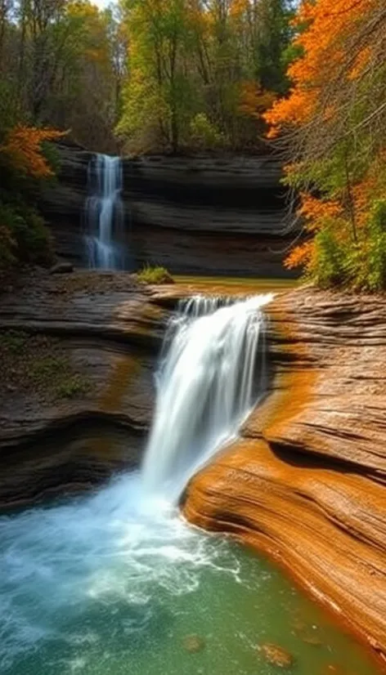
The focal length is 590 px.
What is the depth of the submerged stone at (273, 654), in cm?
551.6
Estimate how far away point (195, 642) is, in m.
5.771
